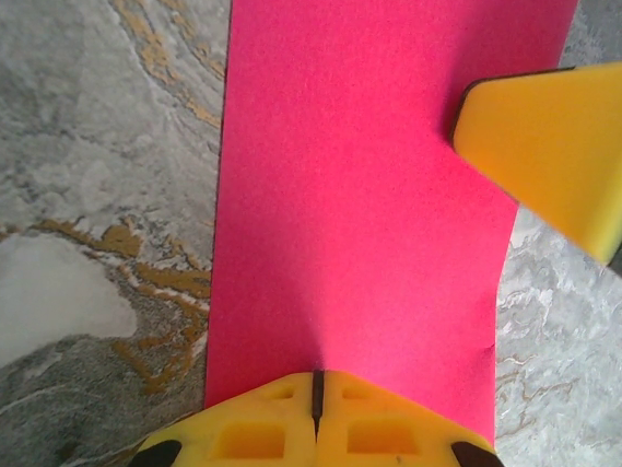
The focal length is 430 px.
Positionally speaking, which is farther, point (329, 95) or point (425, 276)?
point (425, 276)

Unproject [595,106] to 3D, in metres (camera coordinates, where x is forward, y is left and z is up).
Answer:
(0.072, -0.048, 0.021)

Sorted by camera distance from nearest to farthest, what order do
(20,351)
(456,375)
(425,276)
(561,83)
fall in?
(20,351) < (561,83) < (425,276) < (456,375)

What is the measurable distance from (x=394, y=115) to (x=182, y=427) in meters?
0.068

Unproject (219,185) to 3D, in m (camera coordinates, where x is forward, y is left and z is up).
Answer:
(0.067, 0.014, 0.007)

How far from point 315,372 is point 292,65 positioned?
0.059 metres

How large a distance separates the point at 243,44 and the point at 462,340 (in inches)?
4.14

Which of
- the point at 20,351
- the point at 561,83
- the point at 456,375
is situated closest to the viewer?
the point at 20,351

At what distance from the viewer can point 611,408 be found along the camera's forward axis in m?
0.291

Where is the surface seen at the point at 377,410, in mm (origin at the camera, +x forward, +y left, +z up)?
(72, -11, -30)

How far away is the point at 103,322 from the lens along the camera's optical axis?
0.201 feet

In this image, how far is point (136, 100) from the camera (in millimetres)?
56

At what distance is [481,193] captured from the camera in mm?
114

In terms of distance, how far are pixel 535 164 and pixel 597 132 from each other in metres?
0.011

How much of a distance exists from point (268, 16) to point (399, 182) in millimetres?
44

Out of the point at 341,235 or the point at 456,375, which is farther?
the point at 456,375

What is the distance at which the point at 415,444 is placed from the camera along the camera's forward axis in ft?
0.208

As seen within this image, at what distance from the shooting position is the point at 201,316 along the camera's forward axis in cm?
7.1

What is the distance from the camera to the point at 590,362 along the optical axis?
226 millimetres

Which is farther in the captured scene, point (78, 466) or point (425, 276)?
point (425, 276)

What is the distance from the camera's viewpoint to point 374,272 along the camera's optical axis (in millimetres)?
95

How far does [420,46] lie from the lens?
0.281 ft

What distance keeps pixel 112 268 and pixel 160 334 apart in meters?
0.014
